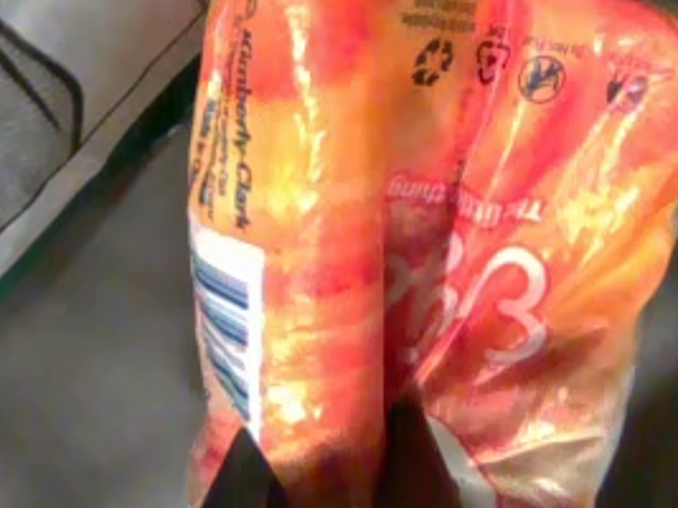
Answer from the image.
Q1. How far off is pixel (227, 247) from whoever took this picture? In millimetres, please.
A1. It's roughly 79 mm from the lens.

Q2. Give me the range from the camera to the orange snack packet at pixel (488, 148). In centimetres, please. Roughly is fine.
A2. 8 cm from the camera.

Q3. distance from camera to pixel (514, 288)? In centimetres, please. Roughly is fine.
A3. 9 cm.

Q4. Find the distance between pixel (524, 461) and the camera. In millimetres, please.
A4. The camera is 100 mm from pixel (524, 461).

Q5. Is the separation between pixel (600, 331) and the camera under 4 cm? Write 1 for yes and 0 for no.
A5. 0

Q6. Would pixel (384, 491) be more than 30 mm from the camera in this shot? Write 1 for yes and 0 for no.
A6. 1

